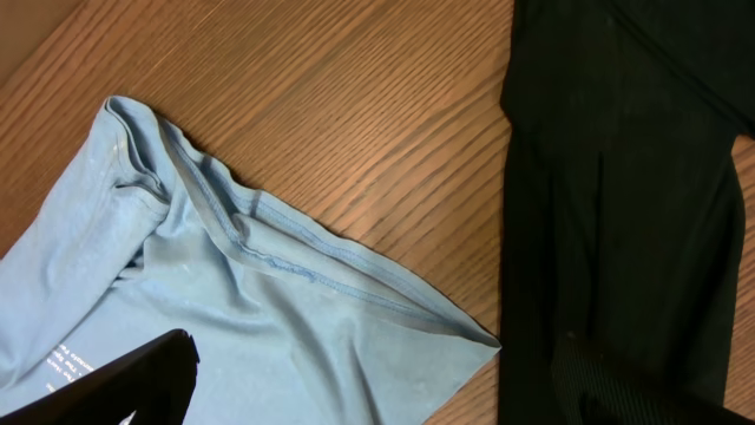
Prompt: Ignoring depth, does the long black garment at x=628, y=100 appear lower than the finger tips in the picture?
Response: no

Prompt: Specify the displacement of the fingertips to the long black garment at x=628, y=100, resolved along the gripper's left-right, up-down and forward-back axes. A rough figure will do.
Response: 164 mm to the right, 34 mm up and 183 mm forward

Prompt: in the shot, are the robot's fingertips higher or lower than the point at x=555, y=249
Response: lower

